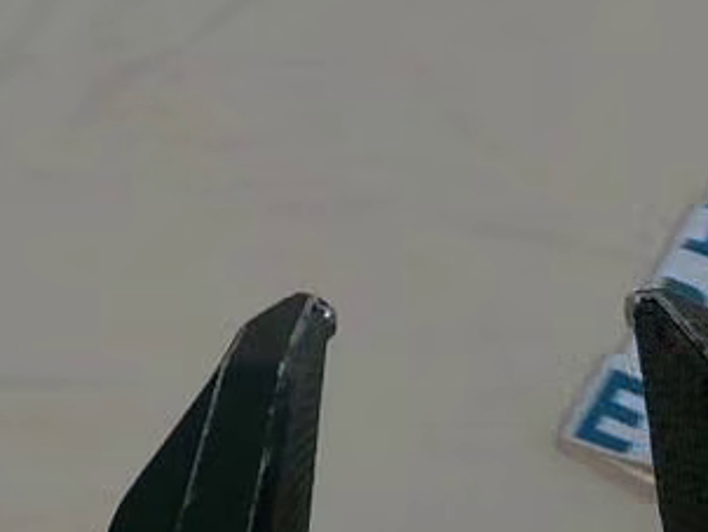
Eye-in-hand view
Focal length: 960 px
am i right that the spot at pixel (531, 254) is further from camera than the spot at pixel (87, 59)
no
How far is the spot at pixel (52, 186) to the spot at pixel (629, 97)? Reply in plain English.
The distance separating the spot at pixel (52, 186) and the spot at pixel (629, 97) is roughly 32.5 centimeters.
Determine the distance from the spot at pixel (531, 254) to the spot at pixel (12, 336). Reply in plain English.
The actual distance between the spot at pixel (531, 254) and the spot at pixel (12, 336) is close to 25.3 centimeters.
